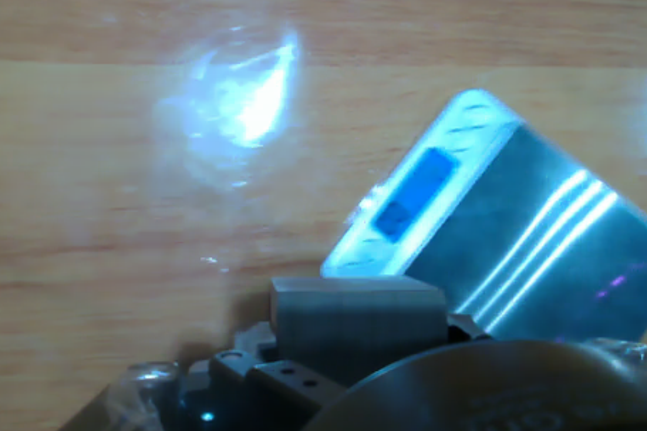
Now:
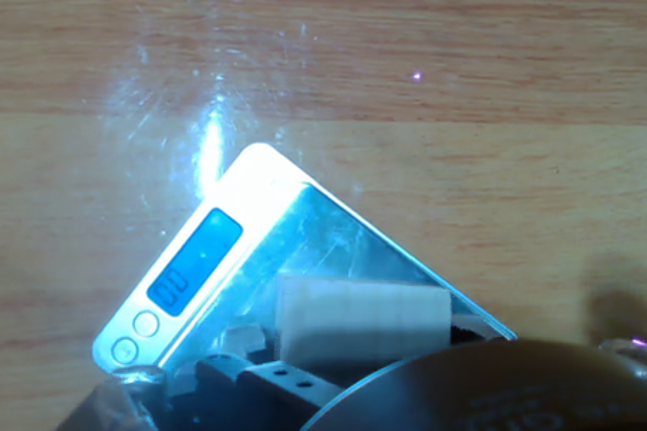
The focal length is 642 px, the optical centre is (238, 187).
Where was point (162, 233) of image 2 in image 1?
[372, 171]
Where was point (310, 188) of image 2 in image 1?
[522, 129]
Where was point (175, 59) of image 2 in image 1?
[386, 12]
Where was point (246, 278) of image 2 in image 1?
[467, 209]
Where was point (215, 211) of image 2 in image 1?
[430, 150]
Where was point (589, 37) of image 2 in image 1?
out of view
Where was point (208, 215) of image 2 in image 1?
[423, 154]
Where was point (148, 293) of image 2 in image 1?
[370, 225]
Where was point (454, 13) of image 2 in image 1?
out of view
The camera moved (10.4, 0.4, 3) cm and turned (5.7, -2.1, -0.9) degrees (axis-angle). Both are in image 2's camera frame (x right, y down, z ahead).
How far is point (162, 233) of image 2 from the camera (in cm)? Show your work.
Match in image 1: (372, 171)
Lens distortion: small
With the camera's turn undone = (372, 171) rotated by (-5.7, 2.1, 0.9) degrees = (397, 237)
Disparity in x = 397 - 162 = 235 px
Pixels from centre = 397 - 238 = 159 px
Depth = (focal length * move right - pixels from centre * move ahead) / disparity = (642 * 10.4 - 159 * 3) / 235 = (6676.8 - 477) / 235 = 6199.8 / 235 = 26.4 cm
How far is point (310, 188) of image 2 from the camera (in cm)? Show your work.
Match in image 1: (522, 129)
Lens distortion: small
With the camera's turn undone = (522, 129) rotated by (-5.7, 2.1, 0.9) degrees = (550, 197)
Disparity in x = 550 - 310 = 240 px
Pixels from centre = 550 - 238 = 312 px
Depth = (focal length * move right - pixels from centre * move ahead) / disparity = (642 * 10.4 - 312 * 3) / 240 = (6676.8 - 936) / 240 = 5740.8 / 240 = 23.9 cm
